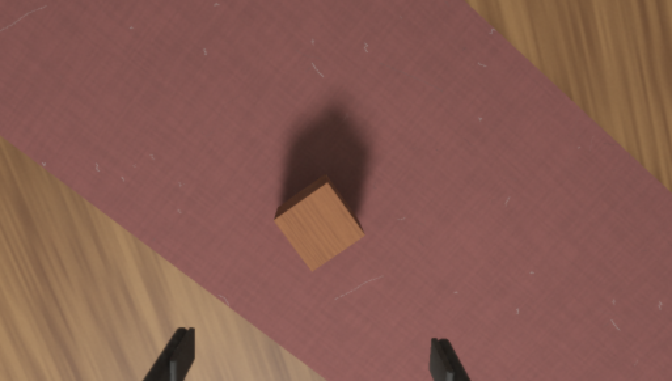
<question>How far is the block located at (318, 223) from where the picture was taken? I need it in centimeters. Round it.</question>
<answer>25</answer>
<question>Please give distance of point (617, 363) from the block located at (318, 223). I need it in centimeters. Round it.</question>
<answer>20</answer>
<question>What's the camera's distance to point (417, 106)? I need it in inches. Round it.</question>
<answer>11</answer>
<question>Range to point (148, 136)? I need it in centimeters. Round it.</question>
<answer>27</answer>
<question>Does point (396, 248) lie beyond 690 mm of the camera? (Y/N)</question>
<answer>N</answer>
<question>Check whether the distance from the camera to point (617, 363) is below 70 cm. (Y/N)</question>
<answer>Y</answer>
